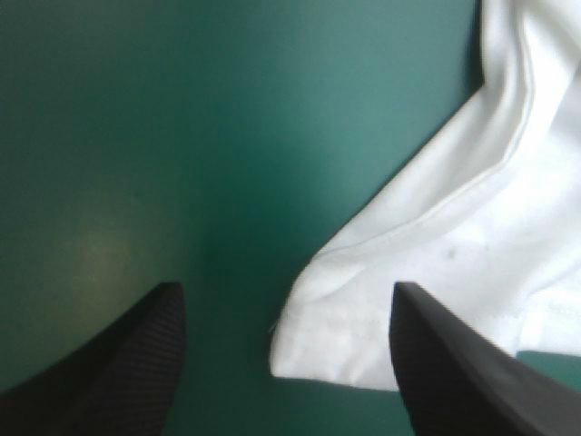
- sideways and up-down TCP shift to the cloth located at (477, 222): Right: 7 cm, then up: 1 cm
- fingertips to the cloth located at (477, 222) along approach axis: 5 cm
